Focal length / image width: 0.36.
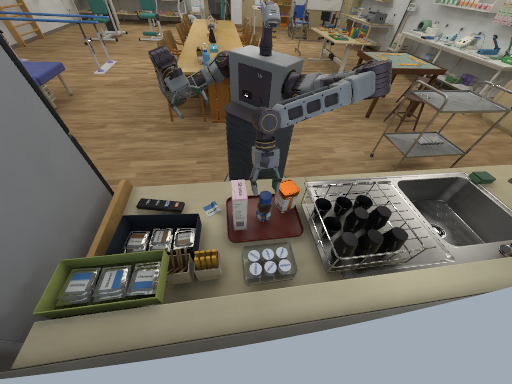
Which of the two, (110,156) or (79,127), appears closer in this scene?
(110,156)

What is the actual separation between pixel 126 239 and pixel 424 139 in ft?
9.602

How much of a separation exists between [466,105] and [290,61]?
200.0 centimetres

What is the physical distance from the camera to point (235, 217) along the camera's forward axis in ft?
2.334

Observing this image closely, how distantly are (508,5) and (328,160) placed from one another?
13.639ft

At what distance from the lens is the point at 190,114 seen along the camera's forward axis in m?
3.002

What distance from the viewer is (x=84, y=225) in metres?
0.717

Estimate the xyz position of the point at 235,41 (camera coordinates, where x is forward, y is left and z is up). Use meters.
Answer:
(3.324, 0.344, 2.528)

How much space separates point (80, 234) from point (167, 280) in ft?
1.239

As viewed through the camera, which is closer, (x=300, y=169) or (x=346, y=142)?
(x=300, y=169)

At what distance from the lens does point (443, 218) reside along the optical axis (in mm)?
1098

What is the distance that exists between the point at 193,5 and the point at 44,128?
9525 mm

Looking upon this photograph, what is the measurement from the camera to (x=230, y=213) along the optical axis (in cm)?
83.2

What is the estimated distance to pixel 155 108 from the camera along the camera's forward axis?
306.7 cm

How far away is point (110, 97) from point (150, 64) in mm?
1733

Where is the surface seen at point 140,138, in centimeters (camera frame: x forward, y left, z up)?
(252.2, 147.2, 68.2)

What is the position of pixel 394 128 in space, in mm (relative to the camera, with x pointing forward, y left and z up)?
(3057, -2140, 981)

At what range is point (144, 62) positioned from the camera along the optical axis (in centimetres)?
445.8

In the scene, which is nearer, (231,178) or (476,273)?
(476,273)

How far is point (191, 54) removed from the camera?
8.837 ft

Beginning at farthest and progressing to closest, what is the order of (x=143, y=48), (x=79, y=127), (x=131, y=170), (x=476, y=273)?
(x=143, y=48) → (x=79, y=127) → (x=131, y=170) → (x=476, y=273)

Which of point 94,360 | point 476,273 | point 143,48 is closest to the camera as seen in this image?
point 94,360

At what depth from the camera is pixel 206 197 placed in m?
0.887
